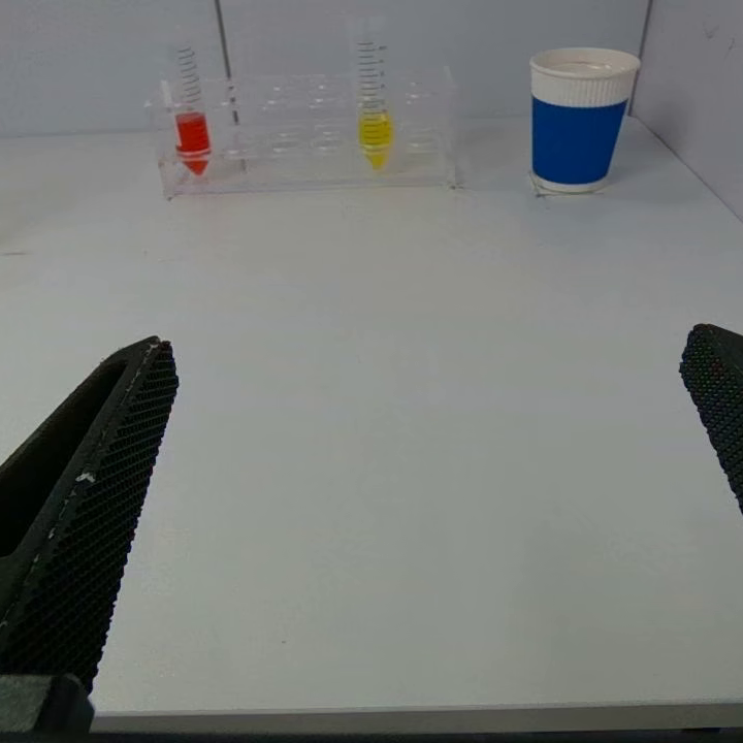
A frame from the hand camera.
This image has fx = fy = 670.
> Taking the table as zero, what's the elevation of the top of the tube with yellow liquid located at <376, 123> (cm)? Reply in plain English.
Its top is 10.5 centimeters up.
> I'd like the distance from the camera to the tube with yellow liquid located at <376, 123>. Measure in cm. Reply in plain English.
It's 51.9 centimeters away.
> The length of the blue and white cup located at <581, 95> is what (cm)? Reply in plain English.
around 11.1 centimeters
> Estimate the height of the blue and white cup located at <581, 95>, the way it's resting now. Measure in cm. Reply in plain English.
Its top is 9.1 centimeters up.
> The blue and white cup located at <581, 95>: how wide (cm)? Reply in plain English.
That'd be about 6.4 centimeters.
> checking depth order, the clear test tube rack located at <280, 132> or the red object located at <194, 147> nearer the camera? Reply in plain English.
The red object is nearer.
